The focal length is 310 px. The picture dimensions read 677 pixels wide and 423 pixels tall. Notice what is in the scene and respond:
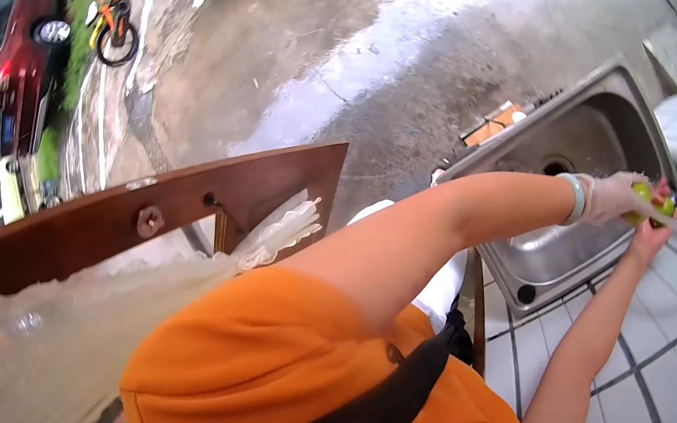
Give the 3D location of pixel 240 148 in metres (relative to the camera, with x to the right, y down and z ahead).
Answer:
(-0.553, -0.357, 1.662)

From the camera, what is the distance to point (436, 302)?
1.715 ft

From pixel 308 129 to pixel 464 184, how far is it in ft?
4.227

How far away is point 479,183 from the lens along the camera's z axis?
254mm

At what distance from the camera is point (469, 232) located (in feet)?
0.781

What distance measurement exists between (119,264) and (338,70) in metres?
1.221

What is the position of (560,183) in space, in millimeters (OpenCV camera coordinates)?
(235, -31, 267)

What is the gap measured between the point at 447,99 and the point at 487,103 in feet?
0.577

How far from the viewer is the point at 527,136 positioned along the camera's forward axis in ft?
1.994

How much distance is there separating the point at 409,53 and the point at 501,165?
0.775 m

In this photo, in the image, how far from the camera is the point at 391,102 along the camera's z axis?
1.257 meters

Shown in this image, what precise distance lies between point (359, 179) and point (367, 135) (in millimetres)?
212

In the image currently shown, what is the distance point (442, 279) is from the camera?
1.928ft

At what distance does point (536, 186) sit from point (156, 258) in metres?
0.551

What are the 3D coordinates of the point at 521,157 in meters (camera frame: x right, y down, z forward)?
(0.426, -0.129, 0.631)

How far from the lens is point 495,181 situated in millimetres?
256

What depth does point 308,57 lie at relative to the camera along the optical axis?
1.365 meters

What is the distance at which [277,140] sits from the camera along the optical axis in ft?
5.010
